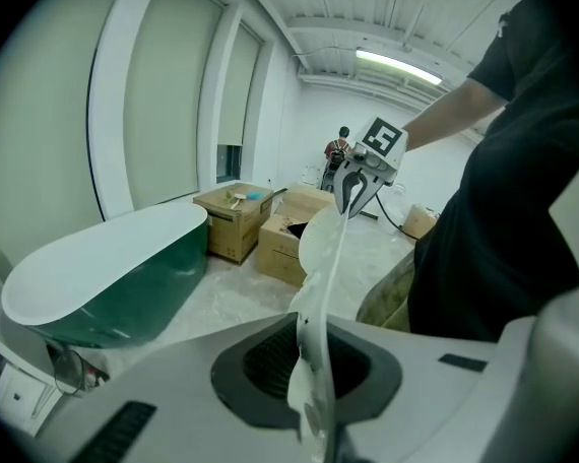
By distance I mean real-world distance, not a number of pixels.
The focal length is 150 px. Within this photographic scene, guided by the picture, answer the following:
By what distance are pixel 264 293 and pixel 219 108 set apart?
187.0cm

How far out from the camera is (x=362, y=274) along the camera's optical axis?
1566 millimetres

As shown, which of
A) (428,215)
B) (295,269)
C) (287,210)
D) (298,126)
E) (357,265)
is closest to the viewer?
(295,269)

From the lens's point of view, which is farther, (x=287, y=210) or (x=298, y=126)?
(x=298, y=126)

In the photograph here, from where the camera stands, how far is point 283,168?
3.47 meters

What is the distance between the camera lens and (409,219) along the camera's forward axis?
10.153 feet

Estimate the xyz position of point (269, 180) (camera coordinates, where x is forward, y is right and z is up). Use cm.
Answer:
(309.0, -41.4, 106.3)

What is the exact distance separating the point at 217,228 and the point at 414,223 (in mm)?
3791

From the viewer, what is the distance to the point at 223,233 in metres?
1.23

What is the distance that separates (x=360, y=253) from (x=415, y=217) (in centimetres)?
219.3

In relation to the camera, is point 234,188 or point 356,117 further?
point 356,117

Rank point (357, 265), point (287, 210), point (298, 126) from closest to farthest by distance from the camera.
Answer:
point (287, 210)
point (357, 265)
point (298, 126)

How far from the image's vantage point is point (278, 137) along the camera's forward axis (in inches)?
111.54

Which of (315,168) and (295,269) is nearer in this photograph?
(295,269)

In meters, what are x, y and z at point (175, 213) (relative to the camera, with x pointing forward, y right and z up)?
(1.081, -0.915, 0.145)

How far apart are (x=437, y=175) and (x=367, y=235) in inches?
97.01

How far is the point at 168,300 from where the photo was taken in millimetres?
730

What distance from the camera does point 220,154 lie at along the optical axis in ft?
7.43

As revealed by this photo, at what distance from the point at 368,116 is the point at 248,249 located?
11.465ft

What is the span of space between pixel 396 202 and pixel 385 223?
721 mm

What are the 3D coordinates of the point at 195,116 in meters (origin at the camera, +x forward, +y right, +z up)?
(1.263, -0.996, 1.208)

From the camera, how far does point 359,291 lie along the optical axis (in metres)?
1.33

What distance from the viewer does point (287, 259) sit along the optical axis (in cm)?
118.1
